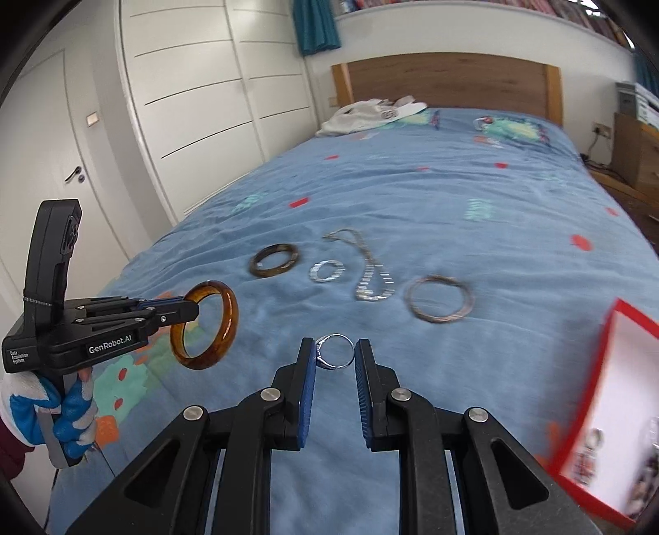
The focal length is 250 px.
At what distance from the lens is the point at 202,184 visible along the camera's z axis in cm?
111.2

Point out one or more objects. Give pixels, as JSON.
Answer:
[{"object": "ring", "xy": [336, 356]}, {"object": "amber bangle", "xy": [206, 325]}, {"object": "red box", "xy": [598, 367]}]

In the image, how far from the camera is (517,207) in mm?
369

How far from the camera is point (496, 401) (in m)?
0.155

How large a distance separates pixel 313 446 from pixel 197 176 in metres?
1.305

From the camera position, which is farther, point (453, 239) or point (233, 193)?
point (233, 193)

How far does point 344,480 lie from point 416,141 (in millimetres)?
988

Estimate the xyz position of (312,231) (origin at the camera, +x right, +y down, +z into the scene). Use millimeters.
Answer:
(-36, -79, 402)

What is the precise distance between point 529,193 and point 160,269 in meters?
0.825

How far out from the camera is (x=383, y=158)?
678mm

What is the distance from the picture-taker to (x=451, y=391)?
0.568ft

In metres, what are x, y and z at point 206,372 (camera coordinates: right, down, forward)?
(-0.144, 0.102, 0.245)

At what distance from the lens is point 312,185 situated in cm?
57.5

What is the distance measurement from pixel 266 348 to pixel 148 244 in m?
1.687

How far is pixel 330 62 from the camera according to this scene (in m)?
1.375

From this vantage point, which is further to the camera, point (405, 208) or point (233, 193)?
point (233, 193)

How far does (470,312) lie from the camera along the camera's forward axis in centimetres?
22.8

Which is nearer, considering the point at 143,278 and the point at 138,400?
the point at 138,400
